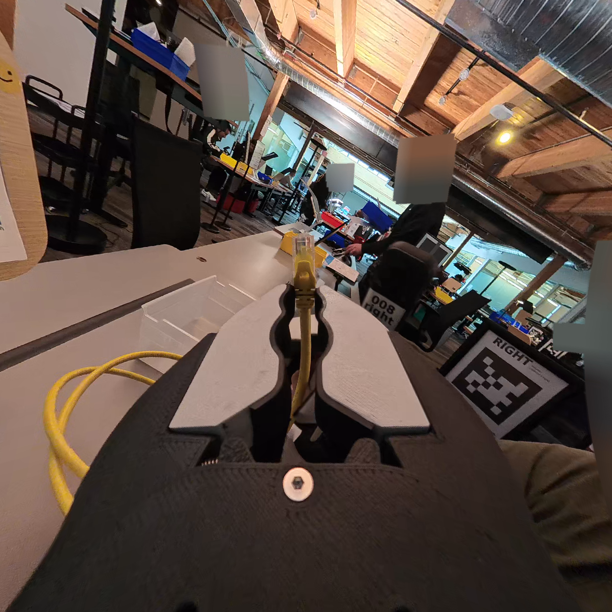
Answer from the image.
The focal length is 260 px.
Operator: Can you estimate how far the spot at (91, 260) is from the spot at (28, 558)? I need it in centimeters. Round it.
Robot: Approximately 51 centimeters.
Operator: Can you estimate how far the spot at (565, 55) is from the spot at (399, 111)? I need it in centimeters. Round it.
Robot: Approximately 380 centimeters.
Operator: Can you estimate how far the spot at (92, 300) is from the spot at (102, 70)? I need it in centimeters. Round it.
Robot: Approximately 165 centimeters.
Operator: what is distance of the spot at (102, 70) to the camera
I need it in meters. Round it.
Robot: Approximately 1.34 meters.
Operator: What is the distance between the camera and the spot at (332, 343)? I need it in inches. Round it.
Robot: Approximately 4 inches.
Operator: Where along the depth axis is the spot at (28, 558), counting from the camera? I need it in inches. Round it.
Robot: Approximately 8 inches.
